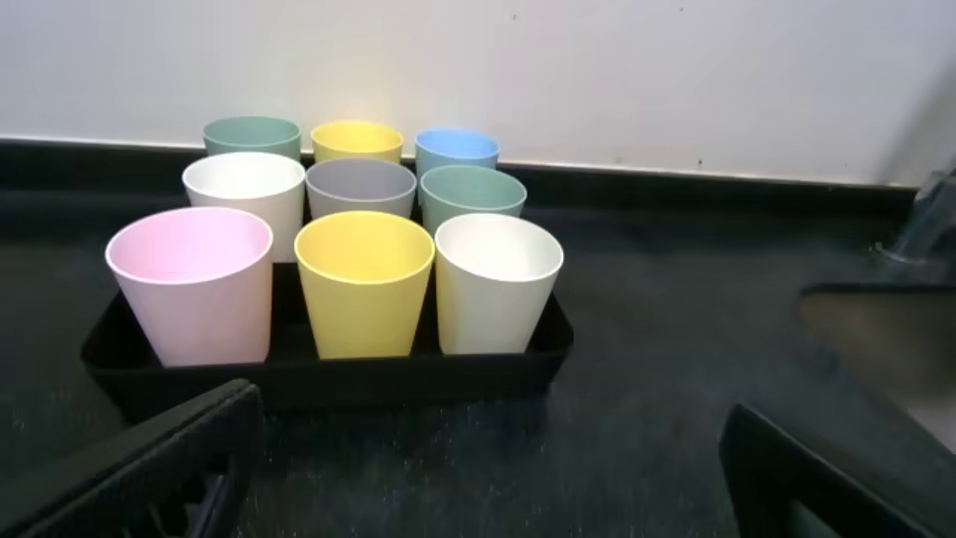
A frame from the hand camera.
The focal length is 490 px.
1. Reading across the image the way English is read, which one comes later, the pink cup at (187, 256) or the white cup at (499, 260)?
The white cup.
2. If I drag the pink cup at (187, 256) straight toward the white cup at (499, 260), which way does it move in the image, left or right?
Right.
